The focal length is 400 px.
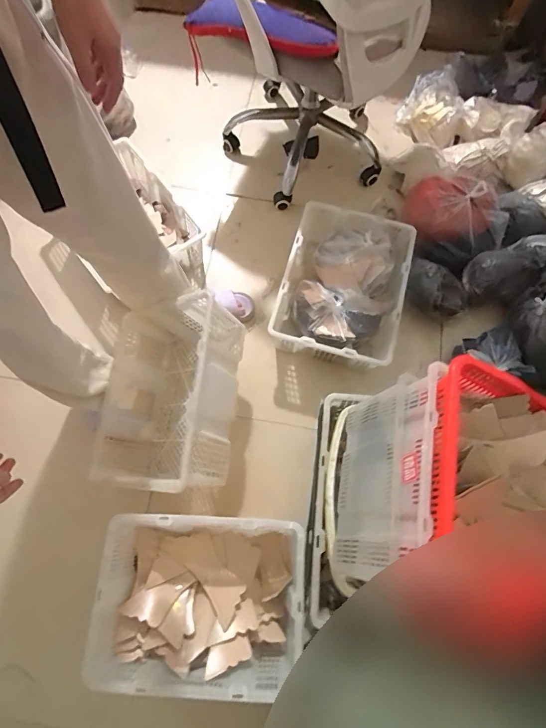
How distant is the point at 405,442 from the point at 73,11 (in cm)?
72.4

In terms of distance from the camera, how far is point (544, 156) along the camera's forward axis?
4.389 feet

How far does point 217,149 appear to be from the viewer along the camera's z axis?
150.4cm

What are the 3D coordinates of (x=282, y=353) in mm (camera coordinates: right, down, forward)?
(31, -34, 1261)

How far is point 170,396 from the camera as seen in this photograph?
3.821 ft

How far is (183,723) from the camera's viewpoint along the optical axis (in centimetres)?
96.4

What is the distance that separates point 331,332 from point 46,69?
82.4 cm

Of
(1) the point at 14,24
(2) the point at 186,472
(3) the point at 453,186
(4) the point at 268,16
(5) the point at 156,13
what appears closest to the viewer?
(1) the point at 14,24

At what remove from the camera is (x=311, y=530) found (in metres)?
0.86

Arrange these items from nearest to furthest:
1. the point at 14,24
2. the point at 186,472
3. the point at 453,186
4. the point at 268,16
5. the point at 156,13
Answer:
1. the point at 14,24
2. the point at 186,472
3. the point at 268,16
4. the point at 453,186
5. the point at 156,13

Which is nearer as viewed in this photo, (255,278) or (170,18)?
(255,278)

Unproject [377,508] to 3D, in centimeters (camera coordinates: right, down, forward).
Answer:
(18.2, 25.0, 68.9)

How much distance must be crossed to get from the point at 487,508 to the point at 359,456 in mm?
241

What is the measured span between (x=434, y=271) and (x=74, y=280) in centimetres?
116.2

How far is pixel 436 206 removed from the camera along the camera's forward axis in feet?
4.15

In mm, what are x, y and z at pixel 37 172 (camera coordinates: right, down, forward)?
(-294, -238, 494)

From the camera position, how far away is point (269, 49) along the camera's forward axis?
3.276 ft

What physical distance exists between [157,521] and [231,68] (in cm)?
172.7

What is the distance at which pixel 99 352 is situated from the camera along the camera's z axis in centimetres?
116.4

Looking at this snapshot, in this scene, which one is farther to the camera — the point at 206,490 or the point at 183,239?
the point at 183,239

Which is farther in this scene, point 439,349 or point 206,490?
point 439,349

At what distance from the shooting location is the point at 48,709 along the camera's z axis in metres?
0.96

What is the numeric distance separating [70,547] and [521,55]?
2639 millimetres
